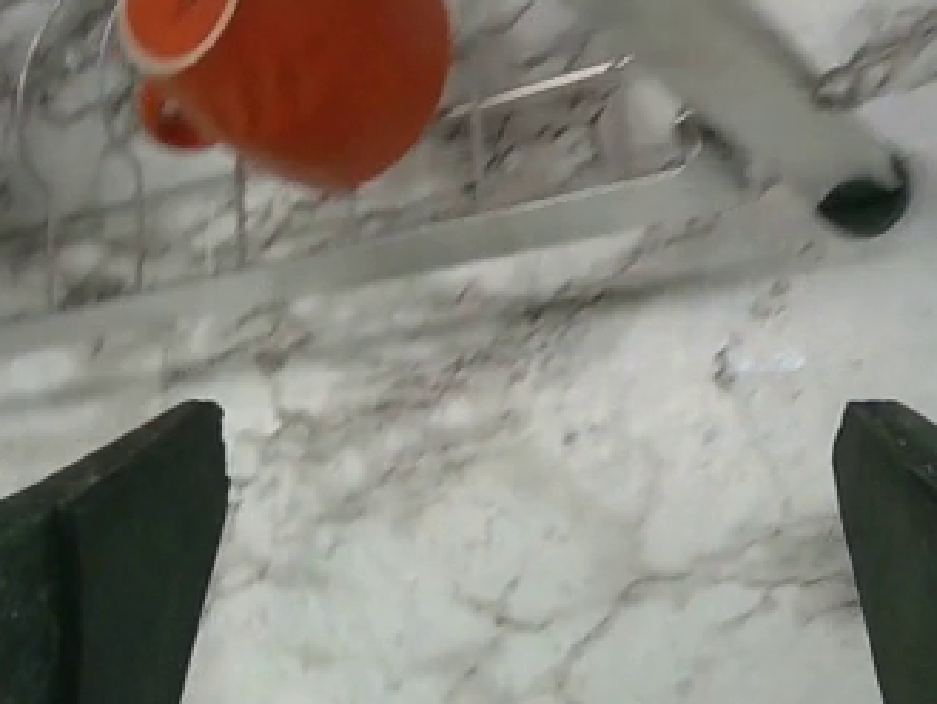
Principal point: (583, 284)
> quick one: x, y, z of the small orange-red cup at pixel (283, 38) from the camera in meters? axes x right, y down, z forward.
(-0.063, -0.052, 0.236)
